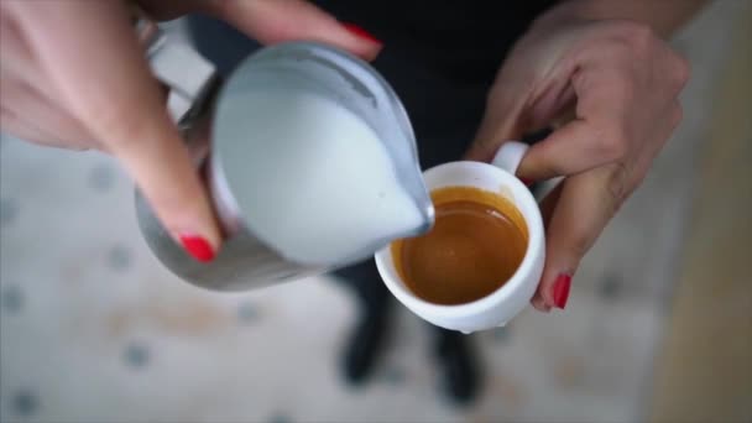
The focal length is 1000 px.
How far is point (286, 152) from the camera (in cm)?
37.9
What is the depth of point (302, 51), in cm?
37.2
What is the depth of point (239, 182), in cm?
35.9
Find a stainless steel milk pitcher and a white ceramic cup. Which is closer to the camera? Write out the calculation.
Stainless steel milk pitcher: at (270, 73), depth ≈ 37.0 cm
White ceramic cup: at (525, 272), depth ≈ 41.2 cm
Depths: 37.0 < 41.2
Closer to the camera: stainless steel milk pitcher
